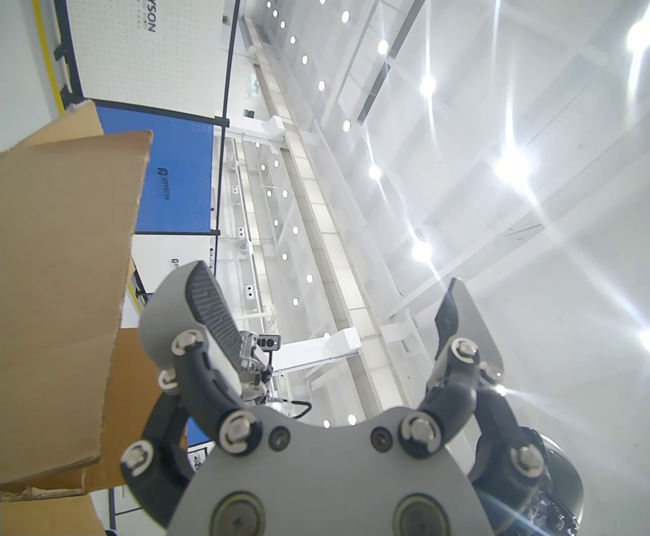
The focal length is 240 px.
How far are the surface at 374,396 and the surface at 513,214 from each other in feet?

17.1 feet.

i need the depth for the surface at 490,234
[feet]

13.8 feet.

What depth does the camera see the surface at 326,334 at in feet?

22.4 feet.

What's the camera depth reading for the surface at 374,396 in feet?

20.6 feet.

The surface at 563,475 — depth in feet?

1.1 feet.

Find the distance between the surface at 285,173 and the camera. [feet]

27.8 feet.

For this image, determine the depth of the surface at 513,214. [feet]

12.7 feet.

